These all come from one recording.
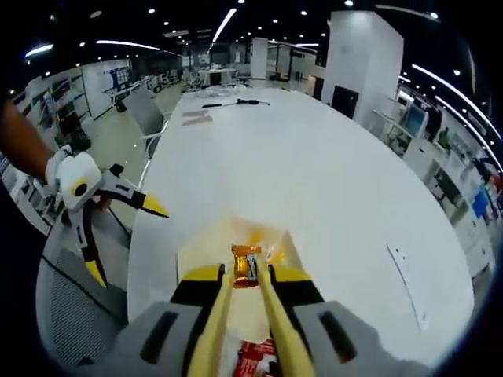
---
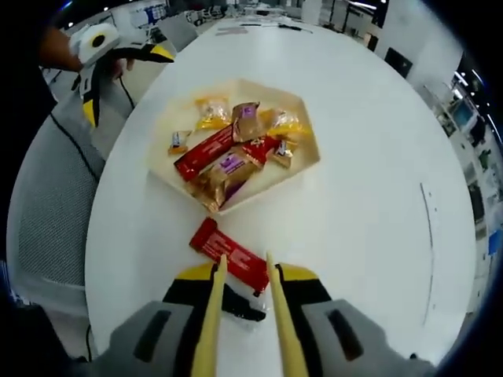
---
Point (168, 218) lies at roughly 17.0 centimetres from the camera.
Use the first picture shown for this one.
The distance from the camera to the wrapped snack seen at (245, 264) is 12.8 centimetres.
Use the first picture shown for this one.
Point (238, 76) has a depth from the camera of 485.2 centimetres.
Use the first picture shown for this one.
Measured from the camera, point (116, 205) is 135.2 centimetres away.
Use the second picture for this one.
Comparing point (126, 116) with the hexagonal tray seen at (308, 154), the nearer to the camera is the hexagonal tray seen at (308, 154).
